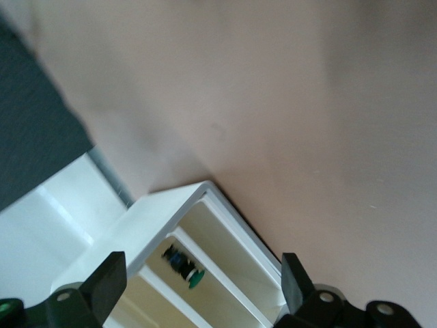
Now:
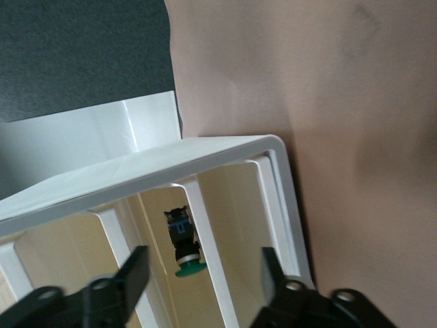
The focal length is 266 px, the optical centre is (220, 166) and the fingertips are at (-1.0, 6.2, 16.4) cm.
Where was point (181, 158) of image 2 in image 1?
[163, 217]
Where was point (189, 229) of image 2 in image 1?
[182, 257]
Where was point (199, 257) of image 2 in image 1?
[197, 269]
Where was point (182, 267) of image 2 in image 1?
[190, 281]
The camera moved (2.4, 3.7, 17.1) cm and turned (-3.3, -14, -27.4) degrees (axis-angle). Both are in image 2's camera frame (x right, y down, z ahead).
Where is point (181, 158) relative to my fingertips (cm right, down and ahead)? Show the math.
Same point in image 1: (163, 217)
Lens distortion: small
With the camera's turn undone = (163, 217) rotated by (3.3, 14, 27.4) degrees = (214, 185)
Shift in x = 214 - 181 = 33 px
Pixels from centre = 214 - 220 = -6 px
Depth = (focal length * move right - pixels from centre * move ahead) / shift = (266 * 2.4 - (-6) * 17.1) / 33 = (638.4 - (-102.6)) / 33 = 741 / 33 = 22.5 cm
Right of the camera = (x - centre x) * depth / focal length = (181 - 220) * 22.5 / 266 = -3.3 cm
Down from the camera = (y - centre y) * depth / focal length = (158 - 166) * 22.5 / 266 = -0.7 cm
Offset = (right, down, depth) - fingertips = (-3.3, -0.7, 22.5) - (-1.0, 6.2, 16.4) = (-2.3, -6.9, 6.1) cm
Would closing now pinch that exact spot? no
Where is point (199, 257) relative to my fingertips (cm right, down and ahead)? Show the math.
Same point in image 1: (197, 269)
Lens distortion: small
With the camera's turn undone = (197, 269) rotated by (3.3, 14, 27.4) degrees = (220, 245)
Shift in x = 220 - 199 = 21 px
Pixels from centre = 220 - 220 = 0 px
Depth = (focal length * move right - pixels from centre * move ahead) / shift = (266 * 2.4 - 0 * 17.1) / 21 = (638.4 - 0) / 21 = 638.4 / 21 = 30.4 cm
Right of the camera = (x - centre x) * depth / focal length = (199 - 220) * 30.4 / 266 = -2.4 cm
Down from the camera = (y - centre y) * depth / focal length = (257 - 166) * 30.4 / 266 = 10.4 cm
Offset = (right, down, depth) - fingertips = (-2.4, 10.4, 30.4) - (-1.0, 6.2, 16.4) = (-1.4, 4.2, 14.0) cm
Would closing now pinch that exact spot? no
